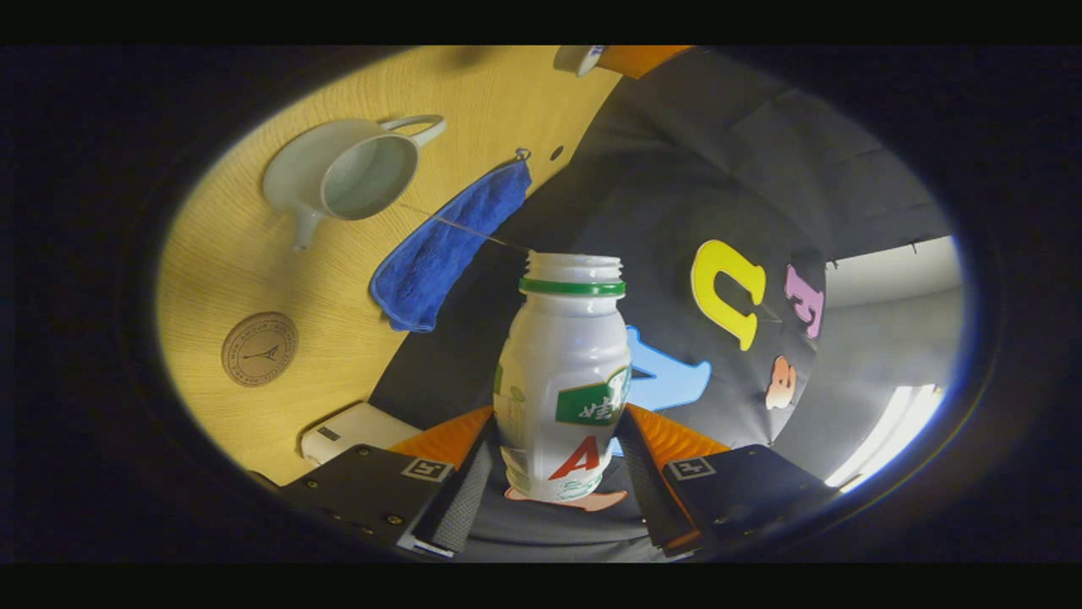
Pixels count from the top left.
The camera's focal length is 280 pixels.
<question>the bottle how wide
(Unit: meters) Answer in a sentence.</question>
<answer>A gripper closing on the bottle needs an opening of about 0.054 m.</answer>
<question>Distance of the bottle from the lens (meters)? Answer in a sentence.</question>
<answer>The z-distance from the camera to the bottle is 0.097 m.</answer>
